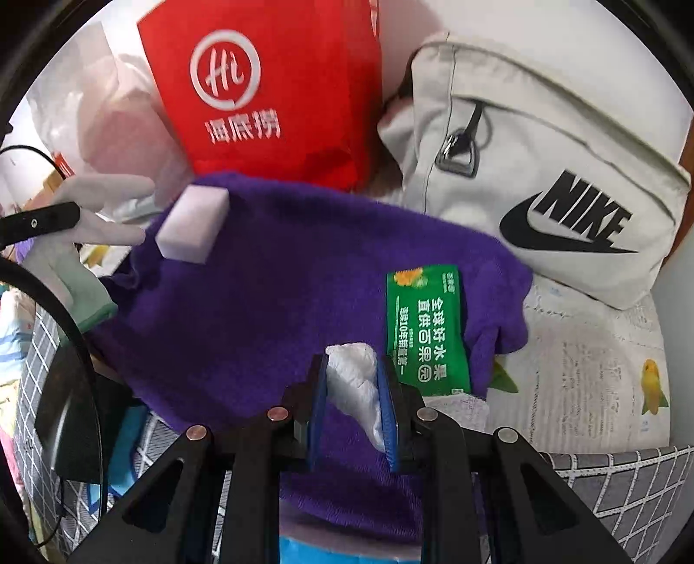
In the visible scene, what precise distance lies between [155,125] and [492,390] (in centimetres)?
46.4

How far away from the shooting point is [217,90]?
0.564 feet

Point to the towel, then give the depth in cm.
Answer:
(269,295), 20.3 cm

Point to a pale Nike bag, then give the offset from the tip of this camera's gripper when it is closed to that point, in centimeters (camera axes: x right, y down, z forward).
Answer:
(542, 174), offset (13.5, -12.3, 1.1)

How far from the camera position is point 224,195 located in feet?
0.780

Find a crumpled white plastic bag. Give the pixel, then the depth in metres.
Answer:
(356, 378), 0.112 metres

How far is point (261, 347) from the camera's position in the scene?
179mm

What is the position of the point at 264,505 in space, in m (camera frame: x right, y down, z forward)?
(-0.020, 0.048, 0.045)

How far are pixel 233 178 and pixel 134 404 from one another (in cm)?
24.5

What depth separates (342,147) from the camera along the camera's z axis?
0.690 feet

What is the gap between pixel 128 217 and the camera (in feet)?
0.887

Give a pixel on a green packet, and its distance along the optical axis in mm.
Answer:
(427,330), 161 mm

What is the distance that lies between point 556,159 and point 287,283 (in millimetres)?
229

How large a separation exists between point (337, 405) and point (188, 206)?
235mm

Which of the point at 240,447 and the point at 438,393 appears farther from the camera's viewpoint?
the point at 438,393

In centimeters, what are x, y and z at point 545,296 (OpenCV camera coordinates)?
(16.9, 0.1, 19.0)

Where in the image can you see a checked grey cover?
(629, 490)

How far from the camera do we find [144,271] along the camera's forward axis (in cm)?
21.0

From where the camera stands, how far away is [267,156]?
0.760 feet

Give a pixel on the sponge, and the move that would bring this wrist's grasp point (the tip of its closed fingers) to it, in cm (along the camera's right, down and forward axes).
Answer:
(193, 228), offset (-14.5, -9.7, 7.8)

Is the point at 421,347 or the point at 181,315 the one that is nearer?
the point at 421,347

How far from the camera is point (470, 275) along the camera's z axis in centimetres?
17.5

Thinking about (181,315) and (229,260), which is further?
(229,260)
